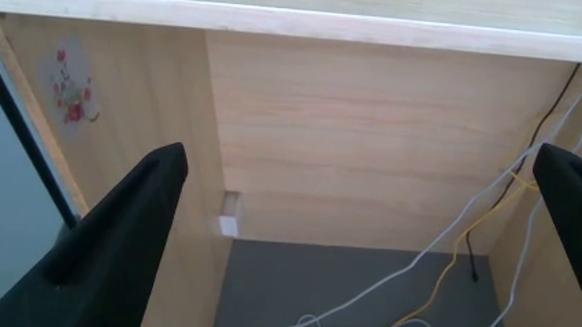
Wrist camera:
Prompt: How far away from the viewer does the spot at <73, 62> sit?
Response: 43.4 centimetres

Prompt: I want to know how far the spot at <456, 200> is from the camera.
Response: 113.0 centimetres

Prompt: Assess if the spot at <292, 245> is at a larger distance from the camera than the spot at <254, 147>.
Response: yes

